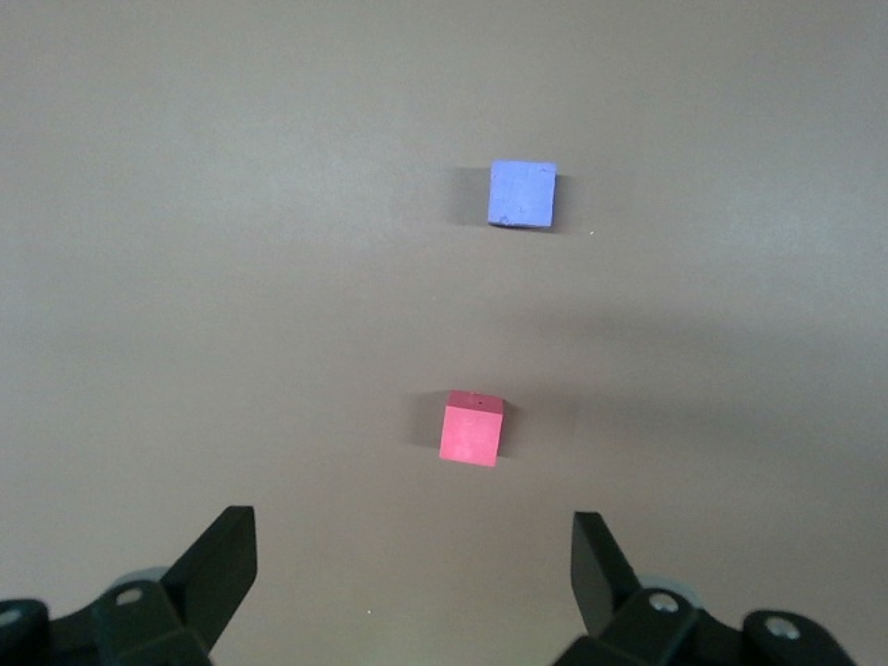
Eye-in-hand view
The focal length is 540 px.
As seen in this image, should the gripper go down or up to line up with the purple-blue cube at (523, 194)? up
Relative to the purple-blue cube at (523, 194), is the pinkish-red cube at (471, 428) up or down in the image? down
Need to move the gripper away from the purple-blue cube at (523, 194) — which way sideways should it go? left
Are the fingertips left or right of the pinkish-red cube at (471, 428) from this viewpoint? left
